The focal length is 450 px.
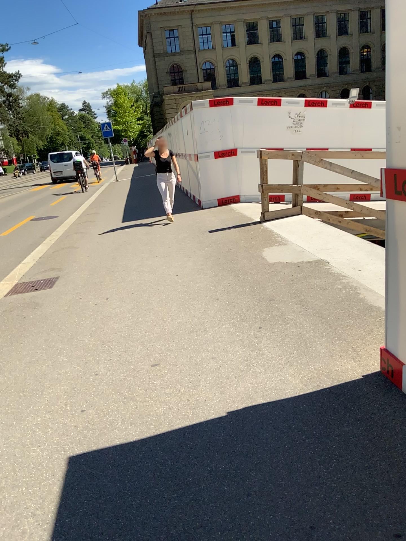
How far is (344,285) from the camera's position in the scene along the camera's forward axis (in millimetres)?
3857

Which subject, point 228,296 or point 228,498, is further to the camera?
point 228,296

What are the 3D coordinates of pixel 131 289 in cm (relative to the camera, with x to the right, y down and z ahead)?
(-72, 20, 445)

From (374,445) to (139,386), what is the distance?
1351 mm

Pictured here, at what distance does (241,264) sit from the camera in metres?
4.81

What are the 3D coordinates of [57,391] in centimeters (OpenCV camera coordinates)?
(-90, 75, 277)

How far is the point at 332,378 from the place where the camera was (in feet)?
8.27

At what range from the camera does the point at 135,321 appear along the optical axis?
3682mm

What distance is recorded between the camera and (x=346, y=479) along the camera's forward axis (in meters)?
1.79

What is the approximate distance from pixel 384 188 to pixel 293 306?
1.55m

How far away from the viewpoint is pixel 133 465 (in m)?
2.04

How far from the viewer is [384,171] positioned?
2172 millimetres

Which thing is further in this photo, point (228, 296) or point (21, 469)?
point (228, 296)

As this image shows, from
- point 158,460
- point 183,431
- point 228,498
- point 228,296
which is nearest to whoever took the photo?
point 228,498

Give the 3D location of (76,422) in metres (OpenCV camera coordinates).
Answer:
(-0.68, 0.83, 2.42)

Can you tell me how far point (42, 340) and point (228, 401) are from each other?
1801 millimetres

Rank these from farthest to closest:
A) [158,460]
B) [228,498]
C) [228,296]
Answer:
1. [228,296]
2. [158,460]
3. [228,498]

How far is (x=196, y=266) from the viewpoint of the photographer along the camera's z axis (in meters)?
4.94

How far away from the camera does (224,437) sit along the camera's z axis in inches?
84.4

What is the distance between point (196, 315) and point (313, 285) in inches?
42.5

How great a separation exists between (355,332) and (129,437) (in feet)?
5.40

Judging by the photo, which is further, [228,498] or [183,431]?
[183,431]

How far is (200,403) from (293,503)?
0.83m
